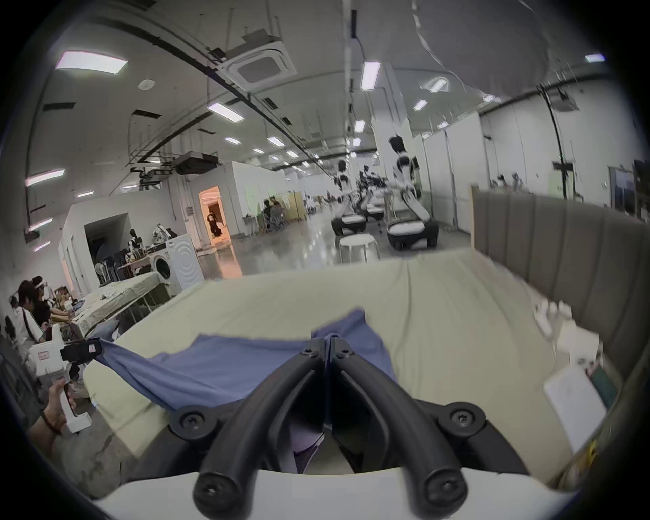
The point at (407, 389) and the point at (312, 166) differ in depth, and the closer of them is the point at (407, 389).
Of the point at (318, 187) and the point at (240, 282), the camera is closer to the point at (240, 282).
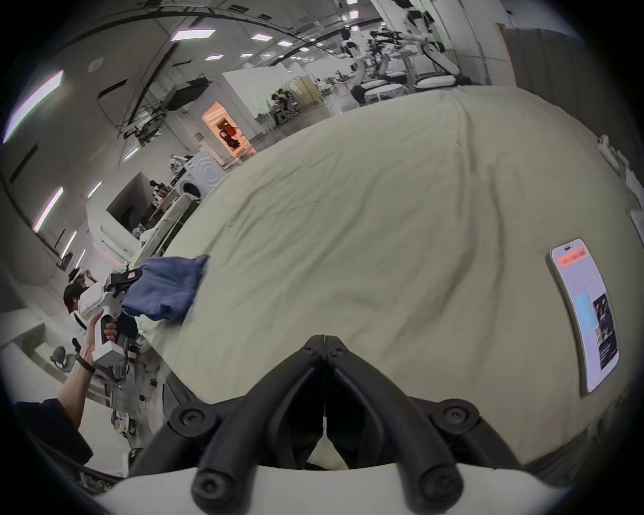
The point at (462, 178) and the point at (417, 127) differ in depth, and the closer of them is the point at (462, 178).
Of the point at (406, 284) and the point at (227, 342), the camera is closer to the point at (406, 284).
